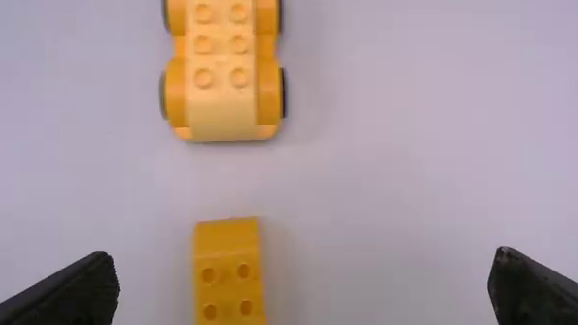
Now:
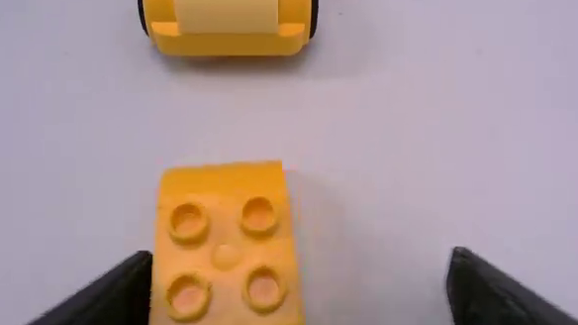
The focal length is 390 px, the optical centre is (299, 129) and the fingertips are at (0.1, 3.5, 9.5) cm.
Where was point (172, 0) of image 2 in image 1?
[187, 115]
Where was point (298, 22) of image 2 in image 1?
[270, 124]
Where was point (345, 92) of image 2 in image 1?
[306, 157]
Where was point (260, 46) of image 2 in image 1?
[246, 133]
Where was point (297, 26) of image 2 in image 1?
[270, 126]
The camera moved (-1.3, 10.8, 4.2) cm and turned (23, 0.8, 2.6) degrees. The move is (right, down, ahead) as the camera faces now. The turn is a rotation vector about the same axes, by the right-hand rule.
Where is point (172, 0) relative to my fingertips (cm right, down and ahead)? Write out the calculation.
Same point in image 1: (187, 115)
Lens distortion: small
Without the rotation = (187, 115) rotated by (-23, -0.8, -2.6) degrees = (176, 284)
Shift in y = 284 − 0 = 284 px
Pixels from centre = 284 − 129 = 155 px
Depth = (focal length × move down − pixels from centre × move ahead) / shift = (390 × 10.8 − 155 × 4.2) / 284 = (4212 − 651) / 284 = 3561 / 284 = 12.5 cm
Right of the camera = (x − centre x) × depth / focal length = (172 − 299) × 12.5 / 390 = -4.1 cm
Down from the camera = (y − centre y) × depth / focal length = (0 − 129) × 12.5 / 390 = -4.1 cm
Offset = (right, down, depth) − fingertips = (-4.1, -4.1, 12.5) − (0.1, 3.5, 9.5) = (-4.2, -7.6, 3.0) cm
Would closing now pinch that exact spot? no
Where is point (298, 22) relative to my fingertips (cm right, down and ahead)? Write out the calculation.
Same point in image 1: (270, 124)
Lens distortion: small
Without the rotation = (270, 124) rotated by (-23, -0.8, -2.6) degrees = (265, 290)
Shift in y = 290 − 22 = 268 px
Pixels from centre = 290 − 129 = 161 px
Depth = (focal length × move down − pixels from centre × move ahead) / shift = (390 × 10.8 − 161 × 4.2) / 268 = (4212 − 676.2) / 268 = 3535.8 / 268 = 13.2 cm
Right of the camera = (x − centre x) × depth / focal length = (298 − 299) × 13.2 / 390 = 0.0 cm
Down from the camera = (y − centre y) × depth / focal length = (22 − 129) × 13.2 / 390 = -3.6 cm
Offset = (right, down, depth) − fingertips = (0.0, -3.6, 13.2) − (0.1, 3.5, 9.5) = (-0.1, -7.1, 3.7) cm
Would closing now pinch that exact spot? no
